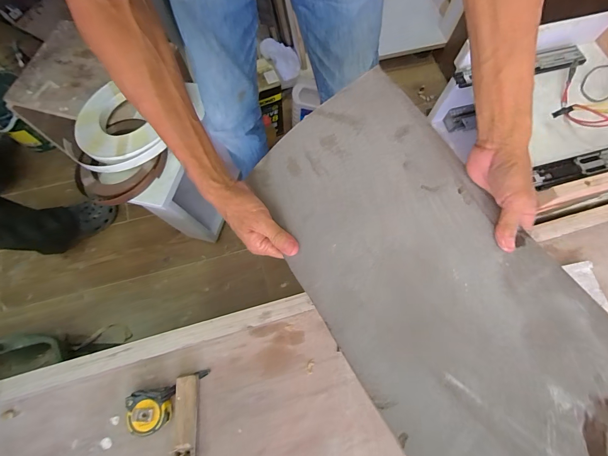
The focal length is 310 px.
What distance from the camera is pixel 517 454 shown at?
292mm

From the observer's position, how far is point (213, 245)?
103.5 centimetres

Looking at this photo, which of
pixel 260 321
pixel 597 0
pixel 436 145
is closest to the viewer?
pixel 436 145

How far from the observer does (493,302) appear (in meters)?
0.330

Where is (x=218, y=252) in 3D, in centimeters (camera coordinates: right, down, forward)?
(-28.7, 8.2, 102.5)

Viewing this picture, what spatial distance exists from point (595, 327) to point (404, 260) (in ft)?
0.670

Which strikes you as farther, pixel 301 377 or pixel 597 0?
pixel 597 0

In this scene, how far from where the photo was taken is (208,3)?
0.453 metres

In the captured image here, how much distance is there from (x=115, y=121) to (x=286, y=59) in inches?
25.03

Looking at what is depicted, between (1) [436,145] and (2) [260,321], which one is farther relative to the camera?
(2) [260,321]

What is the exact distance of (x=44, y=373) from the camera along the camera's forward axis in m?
0.544

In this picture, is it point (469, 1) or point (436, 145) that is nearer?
point (469, 1)

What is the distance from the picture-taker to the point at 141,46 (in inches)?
13.21

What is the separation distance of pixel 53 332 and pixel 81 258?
0.232 metres

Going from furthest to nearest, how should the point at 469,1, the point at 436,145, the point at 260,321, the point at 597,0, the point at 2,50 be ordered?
1. the point at 2,50
2. the point at 597,0
3. the point at 260,321
4. the point at 436,145
5. the point at 469,1

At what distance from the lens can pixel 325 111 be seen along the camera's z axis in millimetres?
419

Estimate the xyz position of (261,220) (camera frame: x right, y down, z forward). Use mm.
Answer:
(-52, -10, 372)

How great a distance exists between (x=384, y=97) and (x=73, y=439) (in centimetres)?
75.2

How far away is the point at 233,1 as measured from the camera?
0.467 m

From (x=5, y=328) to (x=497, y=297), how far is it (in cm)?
125.4

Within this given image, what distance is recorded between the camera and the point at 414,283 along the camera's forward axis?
13.37 inches

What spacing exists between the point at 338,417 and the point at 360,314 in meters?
0.333

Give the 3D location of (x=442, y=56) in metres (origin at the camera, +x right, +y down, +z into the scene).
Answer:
(0.556, -0.691, 1.231)
